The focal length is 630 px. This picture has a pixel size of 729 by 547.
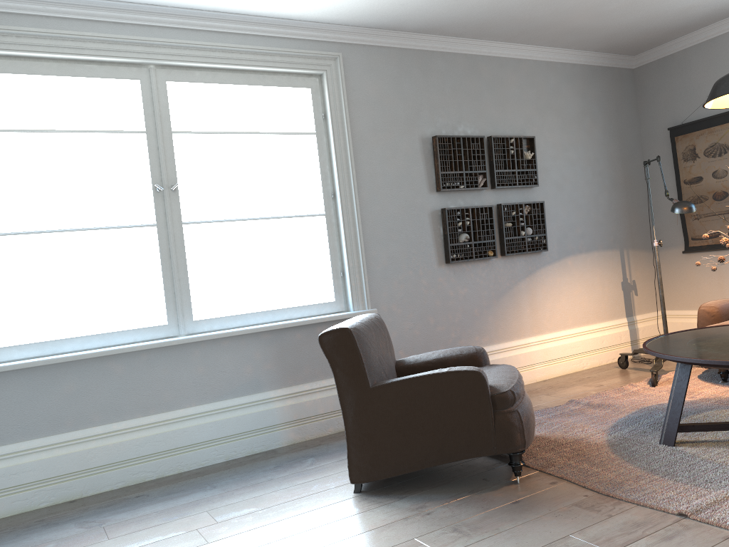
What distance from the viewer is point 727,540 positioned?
2125 millimetres

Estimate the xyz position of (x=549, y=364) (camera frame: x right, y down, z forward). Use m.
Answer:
(1.51, 0.77, 5.15)

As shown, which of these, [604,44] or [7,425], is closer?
[7,425]

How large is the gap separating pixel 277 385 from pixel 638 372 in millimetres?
2870

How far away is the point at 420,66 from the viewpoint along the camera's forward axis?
15.6 ft

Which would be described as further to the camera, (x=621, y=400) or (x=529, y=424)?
(x=621, y=400)

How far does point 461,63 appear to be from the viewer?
494cm

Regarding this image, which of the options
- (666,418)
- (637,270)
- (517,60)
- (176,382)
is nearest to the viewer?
(666,418)

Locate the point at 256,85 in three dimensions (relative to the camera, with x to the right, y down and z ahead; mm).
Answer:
(-706, -1206, 4133)

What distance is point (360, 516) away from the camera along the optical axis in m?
2.70

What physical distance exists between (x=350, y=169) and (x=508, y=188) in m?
1.46

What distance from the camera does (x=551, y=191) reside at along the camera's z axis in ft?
17.5

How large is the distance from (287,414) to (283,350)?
0.41m

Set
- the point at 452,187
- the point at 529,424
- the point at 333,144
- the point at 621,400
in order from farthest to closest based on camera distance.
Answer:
the point at 452,187
the point at 333,144
the point at 621,400
the point at 529,424

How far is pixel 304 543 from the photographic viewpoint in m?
2.49

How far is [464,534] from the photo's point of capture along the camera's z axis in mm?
2404

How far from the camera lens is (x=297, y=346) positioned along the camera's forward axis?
4.12 meters

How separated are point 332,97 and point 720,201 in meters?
3.43

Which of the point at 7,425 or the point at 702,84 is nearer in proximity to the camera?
the point at 7,425

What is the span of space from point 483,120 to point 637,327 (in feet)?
7.85

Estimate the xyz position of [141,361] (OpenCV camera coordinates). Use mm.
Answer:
(-1287, 531, 3641)

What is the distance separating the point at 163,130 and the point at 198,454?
194cm

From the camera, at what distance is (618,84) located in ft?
19.2
